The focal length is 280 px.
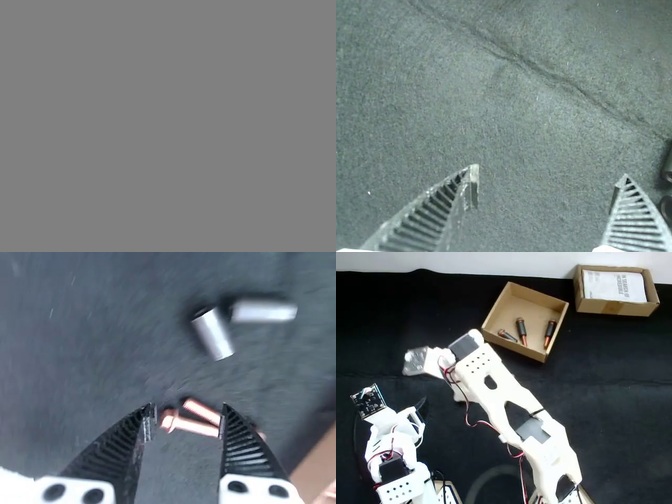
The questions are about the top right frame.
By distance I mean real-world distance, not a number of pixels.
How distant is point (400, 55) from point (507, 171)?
0.339ft

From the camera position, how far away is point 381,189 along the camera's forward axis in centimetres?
15.7

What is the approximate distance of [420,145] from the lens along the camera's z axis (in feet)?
0.552

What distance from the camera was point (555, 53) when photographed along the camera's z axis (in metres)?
0.207

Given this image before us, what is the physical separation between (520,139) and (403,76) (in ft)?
0.280

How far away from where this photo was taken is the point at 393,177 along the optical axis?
16.0 cm

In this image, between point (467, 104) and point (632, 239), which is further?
point (467, 104)

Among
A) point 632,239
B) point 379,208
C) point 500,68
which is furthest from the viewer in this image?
point 500,68

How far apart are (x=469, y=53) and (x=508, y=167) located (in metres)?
0.084

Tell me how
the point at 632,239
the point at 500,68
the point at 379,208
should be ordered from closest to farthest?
the point at 632,239, the point at 379,208, the point at 500,68

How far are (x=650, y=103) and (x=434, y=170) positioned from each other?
158 millimetres

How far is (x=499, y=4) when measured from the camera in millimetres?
214

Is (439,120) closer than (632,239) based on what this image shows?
No

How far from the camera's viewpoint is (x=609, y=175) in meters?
0.182

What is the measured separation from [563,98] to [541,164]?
0.166 feet

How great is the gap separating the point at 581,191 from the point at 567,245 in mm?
33

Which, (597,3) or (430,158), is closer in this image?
(430,158)

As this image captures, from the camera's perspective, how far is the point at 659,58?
22.3cm

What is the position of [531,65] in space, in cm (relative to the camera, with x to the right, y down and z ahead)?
(2.0, -4.3, 20.1)

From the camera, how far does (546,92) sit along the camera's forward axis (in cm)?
19.5

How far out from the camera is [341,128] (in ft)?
0.537

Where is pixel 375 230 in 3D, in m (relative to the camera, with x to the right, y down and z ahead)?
(-0.069, 0.056, 0.149)

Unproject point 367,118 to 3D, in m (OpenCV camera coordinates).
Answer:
(-0.082, -0.005, 0.168)
